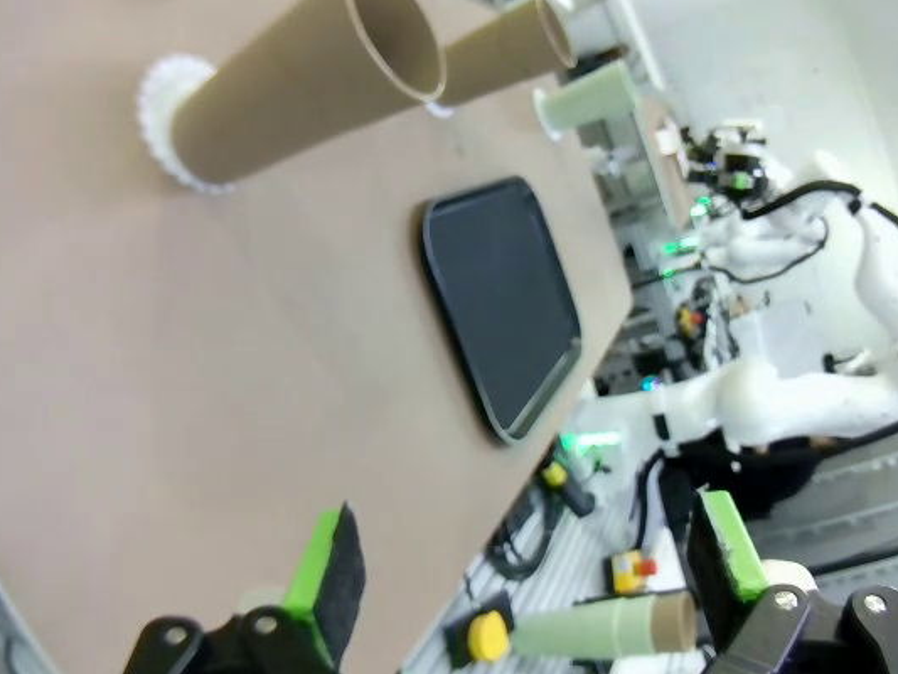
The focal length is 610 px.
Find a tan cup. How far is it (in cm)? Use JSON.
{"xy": [351, 56], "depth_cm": 27.2}
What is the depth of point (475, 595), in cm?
75.4
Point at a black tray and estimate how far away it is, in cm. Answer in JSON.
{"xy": [497, 278], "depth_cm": 69.5}
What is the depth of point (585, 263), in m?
1.00
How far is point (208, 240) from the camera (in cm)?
35.6
